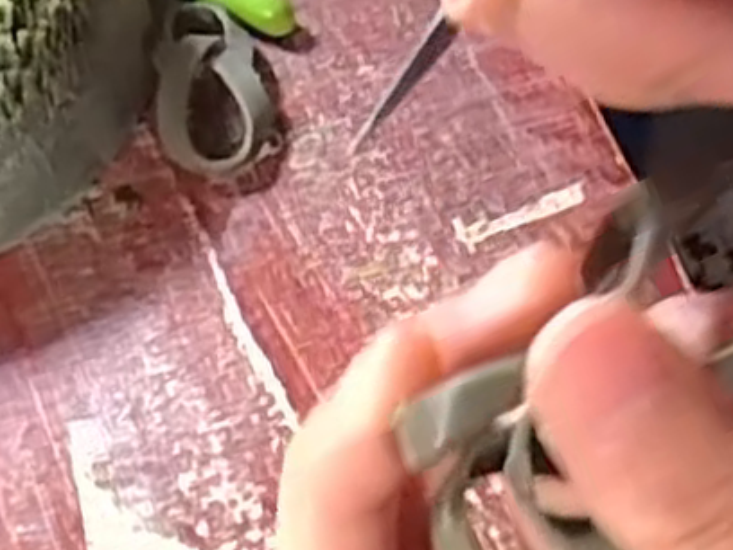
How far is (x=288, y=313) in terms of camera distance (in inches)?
9.77

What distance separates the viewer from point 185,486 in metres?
0.23

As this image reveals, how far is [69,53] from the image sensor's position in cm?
23.9

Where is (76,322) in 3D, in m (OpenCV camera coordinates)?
(-0.056, 0.009, 0.245)

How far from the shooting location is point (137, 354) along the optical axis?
24.3cm

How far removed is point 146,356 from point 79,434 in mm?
19

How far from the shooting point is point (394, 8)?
288 mm

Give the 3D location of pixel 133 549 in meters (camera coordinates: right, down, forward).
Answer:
(-0.041, 0.048, 0.225)

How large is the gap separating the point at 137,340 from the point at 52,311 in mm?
18

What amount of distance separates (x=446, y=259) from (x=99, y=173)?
7.4 cm

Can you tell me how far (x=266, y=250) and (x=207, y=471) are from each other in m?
0.05

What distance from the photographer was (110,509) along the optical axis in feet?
0.75

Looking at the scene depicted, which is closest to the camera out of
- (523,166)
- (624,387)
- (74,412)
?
(624,387)

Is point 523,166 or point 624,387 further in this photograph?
point 523,166

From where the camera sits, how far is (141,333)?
0.804 ft

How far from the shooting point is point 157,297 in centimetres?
24.9

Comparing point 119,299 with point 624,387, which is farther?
point 119,299

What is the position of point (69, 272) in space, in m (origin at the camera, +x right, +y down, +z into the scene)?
(-0.059, -0.001, 0.251)

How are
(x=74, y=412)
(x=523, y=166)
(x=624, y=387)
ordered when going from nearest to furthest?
(x=624, y=387)
(x=74, y=412)
(x=523, y=166)

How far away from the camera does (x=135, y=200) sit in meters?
0.26

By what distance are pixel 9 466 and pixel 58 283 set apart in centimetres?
3.8

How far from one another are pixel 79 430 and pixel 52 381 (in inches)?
0.45
